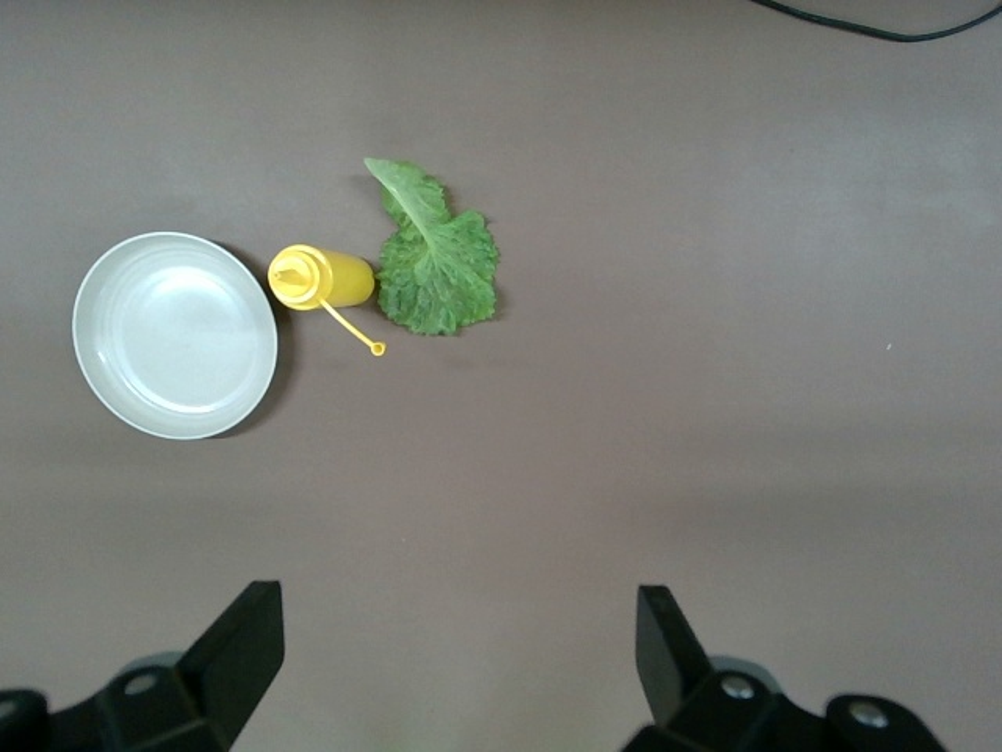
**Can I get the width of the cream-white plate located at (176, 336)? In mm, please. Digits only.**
196

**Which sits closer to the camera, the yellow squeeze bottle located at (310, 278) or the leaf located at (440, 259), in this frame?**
yellow squeeze bottle

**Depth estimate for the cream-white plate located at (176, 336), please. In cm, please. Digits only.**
59.2

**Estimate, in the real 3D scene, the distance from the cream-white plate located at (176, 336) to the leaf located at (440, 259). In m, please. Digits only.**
0.275

